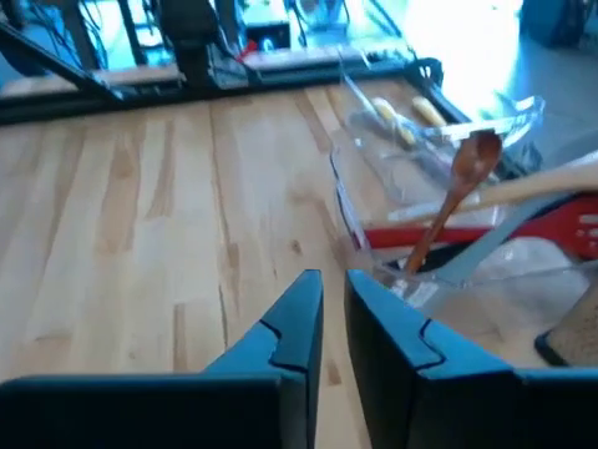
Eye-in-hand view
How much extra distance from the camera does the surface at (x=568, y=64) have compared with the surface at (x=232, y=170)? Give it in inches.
88.1 in
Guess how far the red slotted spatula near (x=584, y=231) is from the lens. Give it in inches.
13.1 in
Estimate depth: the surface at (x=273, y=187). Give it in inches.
19.8 in
